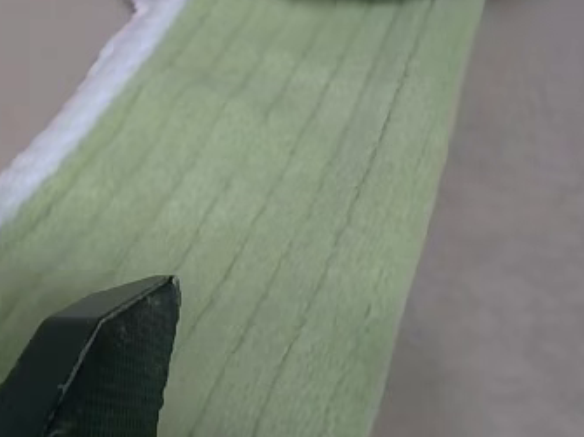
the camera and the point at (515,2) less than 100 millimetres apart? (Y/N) N
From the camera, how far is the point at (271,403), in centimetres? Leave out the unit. 15.5
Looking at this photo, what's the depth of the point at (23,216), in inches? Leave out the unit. 6.8
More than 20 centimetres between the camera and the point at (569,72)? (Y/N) Y
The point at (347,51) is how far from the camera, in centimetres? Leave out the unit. 24.0
